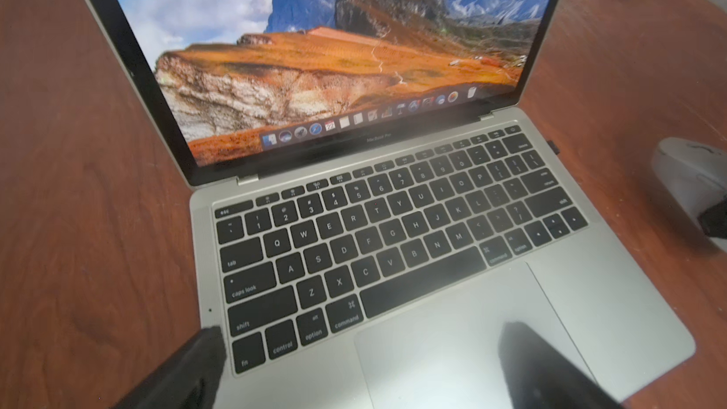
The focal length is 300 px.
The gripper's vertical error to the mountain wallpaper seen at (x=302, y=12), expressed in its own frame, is 8.5 cm up.
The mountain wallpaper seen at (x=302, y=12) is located 16.0 cm from the end effector's fingertips.
